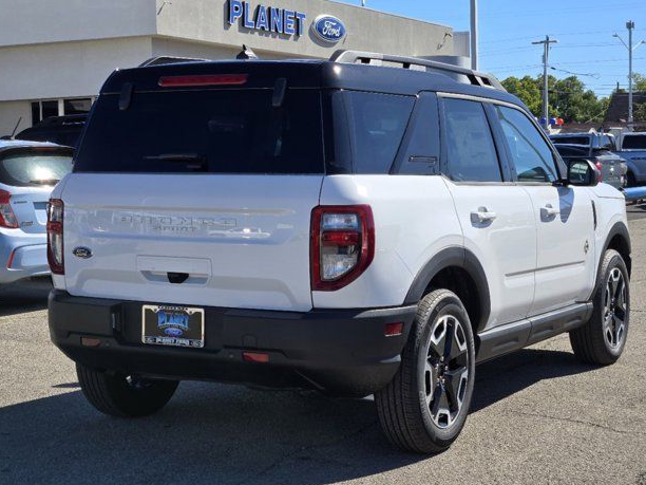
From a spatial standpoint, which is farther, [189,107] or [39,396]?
[39,396]

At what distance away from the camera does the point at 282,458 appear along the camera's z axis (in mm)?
5356

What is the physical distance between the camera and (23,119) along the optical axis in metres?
33.4

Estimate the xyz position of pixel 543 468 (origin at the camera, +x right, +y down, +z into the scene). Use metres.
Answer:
(1.08, 1.10, 5.15)

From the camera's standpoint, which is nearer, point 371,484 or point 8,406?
point 371,484

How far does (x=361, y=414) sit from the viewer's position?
623 cm

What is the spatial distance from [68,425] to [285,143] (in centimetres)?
224

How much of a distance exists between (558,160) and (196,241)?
3096mm

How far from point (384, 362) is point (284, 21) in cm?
2985

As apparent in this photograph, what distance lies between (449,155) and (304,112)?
105cm

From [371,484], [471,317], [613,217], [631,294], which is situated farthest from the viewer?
[631,294]

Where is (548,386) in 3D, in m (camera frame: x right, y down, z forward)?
(1.50, 0.96, 7.02)

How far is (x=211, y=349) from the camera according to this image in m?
4.97

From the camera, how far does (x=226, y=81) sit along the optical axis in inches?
206

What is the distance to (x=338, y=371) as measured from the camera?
487 cm

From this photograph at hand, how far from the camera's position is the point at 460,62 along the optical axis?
8653 mm

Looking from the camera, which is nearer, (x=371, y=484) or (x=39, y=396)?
(x=371, y=484)

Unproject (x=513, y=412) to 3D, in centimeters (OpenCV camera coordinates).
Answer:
(114, 101, 628)

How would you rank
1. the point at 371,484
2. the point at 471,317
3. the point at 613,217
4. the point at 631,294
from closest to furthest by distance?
the point at 371,484
the point at 471,317
the point at 613,217
the point at 631,294

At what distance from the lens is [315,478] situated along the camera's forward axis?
502 centimetres

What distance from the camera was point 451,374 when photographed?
18.0 feet

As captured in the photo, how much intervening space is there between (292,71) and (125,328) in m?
1.51

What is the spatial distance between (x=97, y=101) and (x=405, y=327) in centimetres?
207
